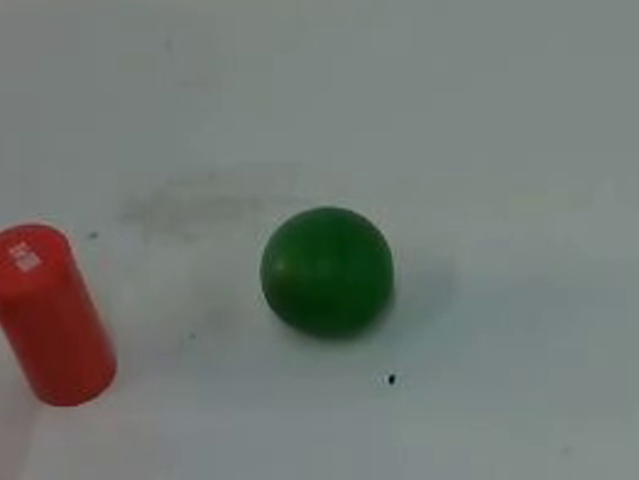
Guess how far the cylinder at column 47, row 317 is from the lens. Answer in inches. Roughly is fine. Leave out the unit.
18

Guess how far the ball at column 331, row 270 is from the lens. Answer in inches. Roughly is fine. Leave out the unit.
19

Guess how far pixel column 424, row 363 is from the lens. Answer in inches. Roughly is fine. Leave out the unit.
19

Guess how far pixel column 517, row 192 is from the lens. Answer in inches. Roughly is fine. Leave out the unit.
21

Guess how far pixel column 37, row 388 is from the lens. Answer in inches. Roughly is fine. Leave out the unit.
20

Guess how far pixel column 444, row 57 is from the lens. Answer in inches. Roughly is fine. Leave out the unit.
24

